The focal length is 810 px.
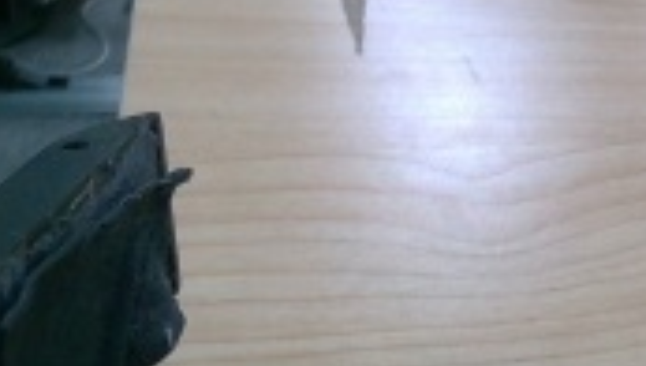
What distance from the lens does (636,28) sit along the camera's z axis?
0.289 metres

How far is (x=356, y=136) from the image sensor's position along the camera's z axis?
226 millimetres

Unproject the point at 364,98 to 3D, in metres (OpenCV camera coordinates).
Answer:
(0.013, -0.025, 0.241)

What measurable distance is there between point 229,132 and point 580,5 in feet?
0.510

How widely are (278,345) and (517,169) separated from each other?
0.283 feet

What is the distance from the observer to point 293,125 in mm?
229

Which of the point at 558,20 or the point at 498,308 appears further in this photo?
the point at 558,20

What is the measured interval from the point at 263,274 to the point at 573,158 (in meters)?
0.096

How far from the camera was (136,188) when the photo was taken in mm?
89

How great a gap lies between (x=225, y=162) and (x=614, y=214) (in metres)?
0.101

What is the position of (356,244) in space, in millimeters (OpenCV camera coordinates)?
(9, 14, 192)

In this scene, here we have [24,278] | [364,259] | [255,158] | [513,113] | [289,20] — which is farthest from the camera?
[289,20]

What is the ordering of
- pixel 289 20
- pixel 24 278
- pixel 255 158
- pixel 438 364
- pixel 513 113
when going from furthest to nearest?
pixel 289 20 > pixel 513 113 > pixel 255 158 > pixel 438 364 > pixel 24 278

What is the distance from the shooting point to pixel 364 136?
0.226 metres

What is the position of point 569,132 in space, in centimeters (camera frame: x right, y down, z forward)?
(7.3, -1.5, 23.2)

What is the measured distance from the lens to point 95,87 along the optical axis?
145.8 centimetres

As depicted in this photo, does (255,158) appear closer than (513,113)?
Yes

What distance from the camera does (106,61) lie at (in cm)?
152.0

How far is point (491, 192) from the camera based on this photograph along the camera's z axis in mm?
209

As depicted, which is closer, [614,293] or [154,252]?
[154,252]

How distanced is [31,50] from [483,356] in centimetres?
149.6

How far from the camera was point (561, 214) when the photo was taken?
202mm

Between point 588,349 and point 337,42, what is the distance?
13.8cm
